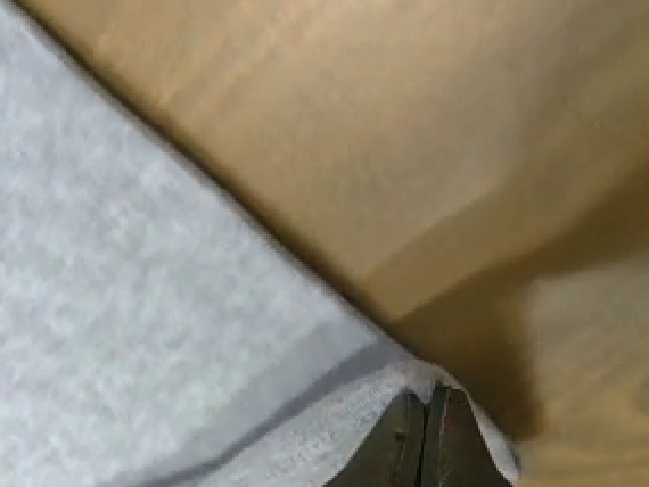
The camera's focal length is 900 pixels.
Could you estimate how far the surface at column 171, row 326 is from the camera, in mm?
about 206 millimeters
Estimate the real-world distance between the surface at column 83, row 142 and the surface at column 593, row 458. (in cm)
about 11.8 centimeters
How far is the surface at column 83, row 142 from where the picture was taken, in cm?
about 18.5 centimeters
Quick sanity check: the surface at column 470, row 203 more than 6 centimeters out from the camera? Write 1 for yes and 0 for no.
1
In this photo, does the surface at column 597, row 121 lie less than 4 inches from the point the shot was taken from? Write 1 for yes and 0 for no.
0
